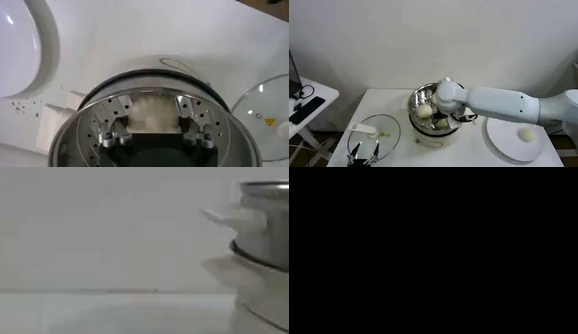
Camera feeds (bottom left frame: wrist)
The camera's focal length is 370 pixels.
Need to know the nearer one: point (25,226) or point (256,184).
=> point (256,184)
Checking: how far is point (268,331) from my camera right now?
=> 38.6 cm
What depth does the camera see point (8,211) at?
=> 68.3 cm
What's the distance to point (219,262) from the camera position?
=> 42.5 cm
